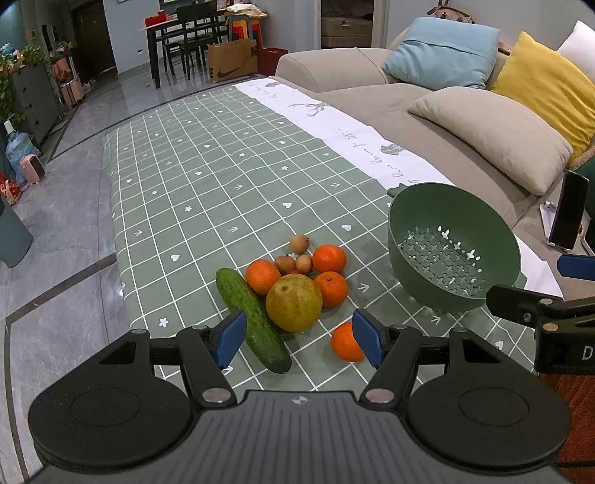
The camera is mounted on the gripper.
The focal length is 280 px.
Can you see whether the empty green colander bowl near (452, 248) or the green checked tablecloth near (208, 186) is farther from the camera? green checked tablecloth
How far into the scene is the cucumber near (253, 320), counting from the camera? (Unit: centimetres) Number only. 29.0
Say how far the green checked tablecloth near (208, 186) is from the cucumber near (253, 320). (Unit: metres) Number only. 0.306
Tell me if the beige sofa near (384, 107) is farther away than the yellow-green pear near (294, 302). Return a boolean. true
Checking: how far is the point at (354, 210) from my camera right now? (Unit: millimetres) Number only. 445
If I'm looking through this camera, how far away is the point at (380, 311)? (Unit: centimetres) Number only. 33.0
